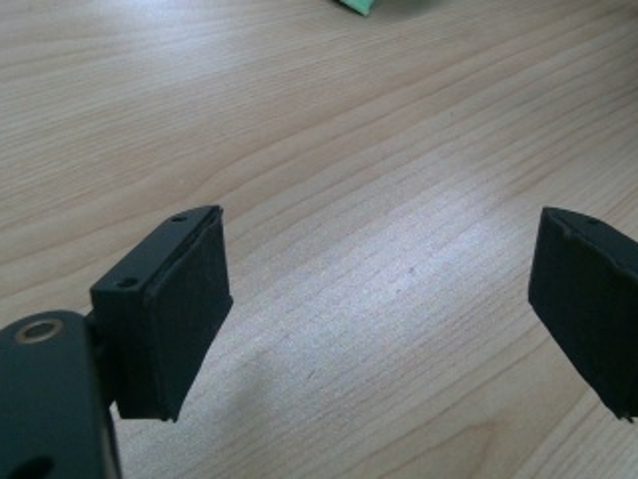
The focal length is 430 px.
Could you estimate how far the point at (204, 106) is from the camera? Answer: Maybe 189 millimeters.
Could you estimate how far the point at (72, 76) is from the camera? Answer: Maybe 196 millimeters.
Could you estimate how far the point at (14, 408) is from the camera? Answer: Maybe 57 millimeters.
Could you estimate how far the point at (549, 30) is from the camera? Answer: Maybe 230 millimeters.
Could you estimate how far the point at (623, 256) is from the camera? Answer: Maybe 75 millimeters.
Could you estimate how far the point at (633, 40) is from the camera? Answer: Maybe 229 millimeters.
